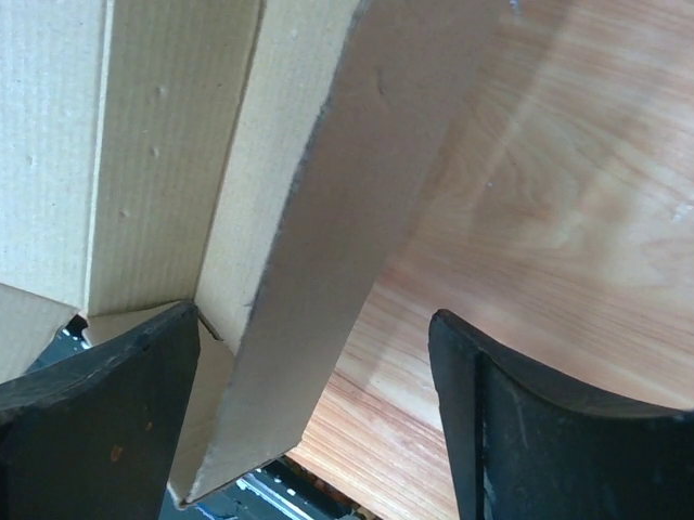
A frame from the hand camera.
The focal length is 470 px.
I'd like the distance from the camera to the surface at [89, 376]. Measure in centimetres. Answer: 8.6
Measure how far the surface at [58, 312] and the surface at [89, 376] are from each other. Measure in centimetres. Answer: 10.5
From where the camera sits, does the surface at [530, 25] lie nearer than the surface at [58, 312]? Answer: Yes
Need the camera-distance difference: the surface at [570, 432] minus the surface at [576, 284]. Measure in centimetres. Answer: -9.4
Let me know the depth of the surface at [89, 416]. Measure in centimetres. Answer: 8.0
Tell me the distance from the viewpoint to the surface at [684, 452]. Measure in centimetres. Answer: 4.7
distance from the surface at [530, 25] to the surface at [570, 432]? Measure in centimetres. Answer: 11.8
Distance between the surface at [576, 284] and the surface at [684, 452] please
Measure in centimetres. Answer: 11.7
